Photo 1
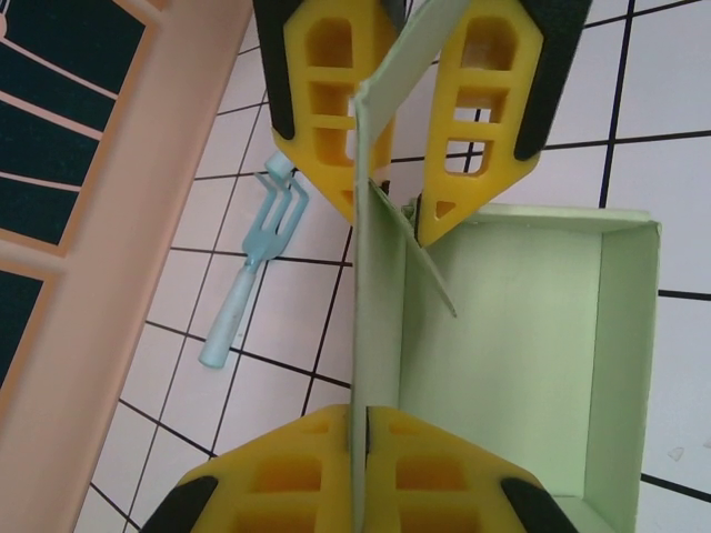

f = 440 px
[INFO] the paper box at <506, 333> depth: 8.7 inches.
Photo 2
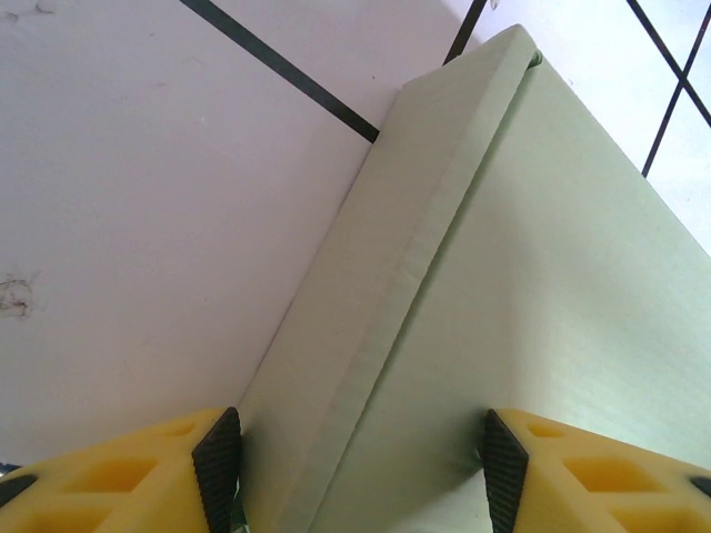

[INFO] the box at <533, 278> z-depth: 3.8 inches.
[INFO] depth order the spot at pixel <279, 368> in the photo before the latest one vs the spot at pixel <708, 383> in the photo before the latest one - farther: The spot at pixel <279, 368> in the photo before the latest one.
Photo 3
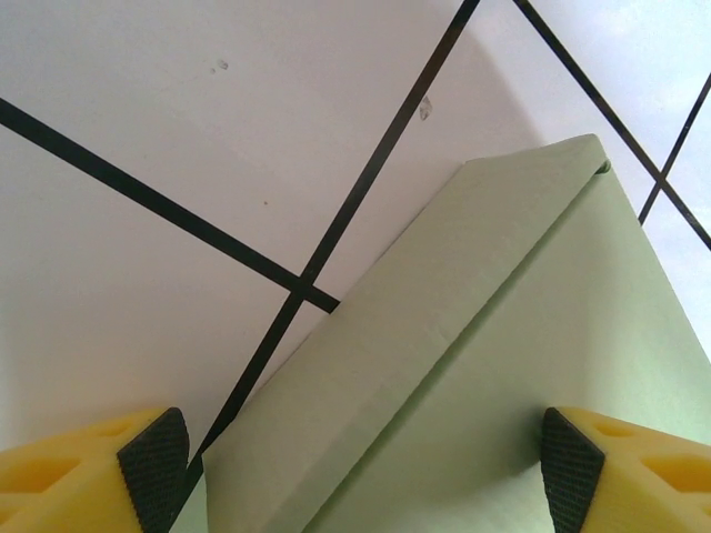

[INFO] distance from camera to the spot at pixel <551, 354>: 3.5 inches.
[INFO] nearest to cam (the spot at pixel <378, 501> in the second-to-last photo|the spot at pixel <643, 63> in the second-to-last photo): The spot at pixel <378, 501> in the second-to-last photo.
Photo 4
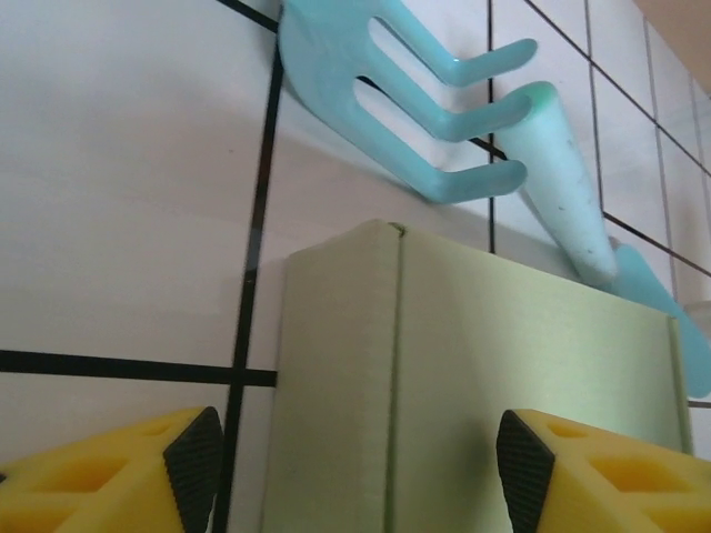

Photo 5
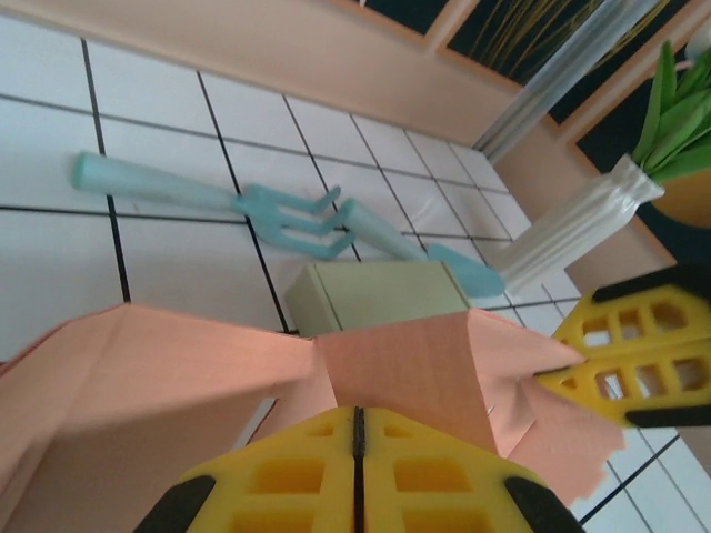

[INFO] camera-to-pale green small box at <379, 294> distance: 12.8 inches.
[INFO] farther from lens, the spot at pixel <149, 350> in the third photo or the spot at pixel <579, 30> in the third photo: The spot at pixel <579, 30> in the third photo.
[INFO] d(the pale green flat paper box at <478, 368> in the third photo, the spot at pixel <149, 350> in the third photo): 2.7 inches.
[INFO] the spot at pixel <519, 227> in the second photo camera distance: 3.7 inches.
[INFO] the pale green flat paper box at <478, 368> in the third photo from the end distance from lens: 3.1 inches.
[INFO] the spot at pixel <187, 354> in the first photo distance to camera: 19.2 inches.
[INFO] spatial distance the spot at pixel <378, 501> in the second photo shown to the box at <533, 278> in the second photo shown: 2.2 inches.
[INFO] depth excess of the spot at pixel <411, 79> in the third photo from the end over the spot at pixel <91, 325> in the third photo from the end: 0.9 inches.
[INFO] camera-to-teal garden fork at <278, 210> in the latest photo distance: 14.7 inches.
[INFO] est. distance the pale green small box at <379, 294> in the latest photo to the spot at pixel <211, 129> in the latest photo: 8.7 inches.
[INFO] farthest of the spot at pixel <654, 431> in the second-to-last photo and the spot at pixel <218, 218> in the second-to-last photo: The spot at pixel <654, 431> in the second-to-last photo.
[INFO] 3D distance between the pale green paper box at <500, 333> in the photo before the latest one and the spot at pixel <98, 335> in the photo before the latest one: 3.5 inches.
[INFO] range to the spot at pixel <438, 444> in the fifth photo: 2.9 inches.
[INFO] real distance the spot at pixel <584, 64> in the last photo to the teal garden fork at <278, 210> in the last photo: 22.9 inches.
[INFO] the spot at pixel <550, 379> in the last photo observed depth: 6.8 inches.
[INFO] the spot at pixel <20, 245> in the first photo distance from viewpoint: 19.1 inches.
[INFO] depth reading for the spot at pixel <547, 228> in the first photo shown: 8.5 inches.
